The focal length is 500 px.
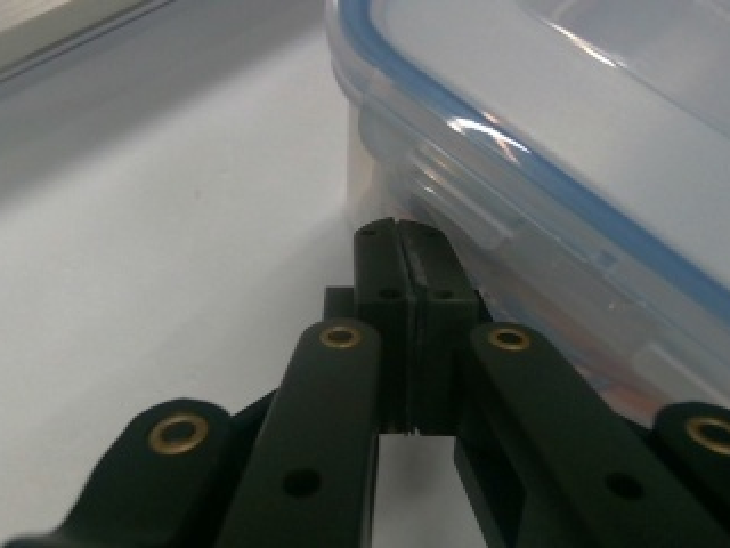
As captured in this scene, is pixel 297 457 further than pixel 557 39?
No

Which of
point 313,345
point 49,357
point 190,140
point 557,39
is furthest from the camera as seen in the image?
point 557,39

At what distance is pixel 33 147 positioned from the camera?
144 mm

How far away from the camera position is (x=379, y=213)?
0.457ft

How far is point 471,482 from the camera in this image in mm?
78

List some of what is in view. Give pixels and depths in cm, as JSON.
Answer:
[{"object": "container", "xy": [619, 147], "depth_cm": 15.7}]

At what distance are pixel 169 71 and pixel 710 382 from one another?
17.2cm

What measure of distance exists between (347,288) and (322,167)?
0.061 m

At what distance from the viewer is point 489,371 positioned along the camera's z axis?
70 mm

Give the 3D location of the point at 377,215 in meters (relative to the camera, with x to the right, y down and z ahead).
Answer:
(0.003, -0.016, 0.138)

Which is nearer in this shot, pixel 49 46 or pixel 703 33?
pixel 49 46

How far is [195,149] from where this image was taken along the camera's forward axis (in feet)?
0.484

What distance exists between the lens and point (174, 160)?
0.477 feet

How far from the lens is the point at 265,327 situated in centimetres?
12.7

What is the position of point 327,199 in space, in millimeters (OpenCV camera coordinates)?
(-11, -21, 143)

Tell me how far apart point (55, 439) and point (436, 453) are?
88mm

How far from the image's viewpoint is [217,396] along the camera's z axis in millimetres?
119

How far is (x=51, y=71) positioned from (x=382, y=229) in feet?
0.400
